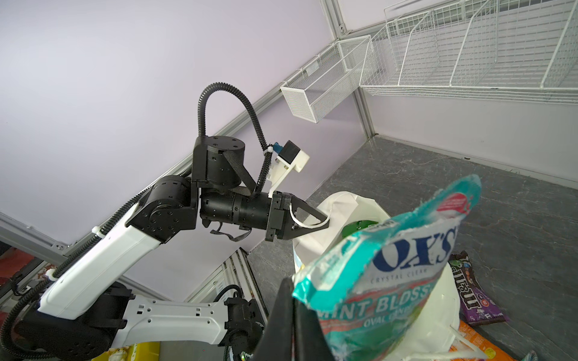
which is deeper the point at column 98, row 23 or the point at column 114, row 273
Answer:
The point at column 98, row 23
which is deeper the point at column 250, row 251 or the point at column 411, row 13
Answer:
The point at column 250, row 251
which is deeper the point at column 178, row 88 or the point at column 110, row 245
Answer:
The point at column 178, row 88
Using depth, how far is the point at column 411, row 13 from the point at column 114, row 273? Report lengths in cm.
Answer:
75cm
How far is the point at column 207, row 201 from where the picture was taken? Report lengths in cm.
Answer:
30cm
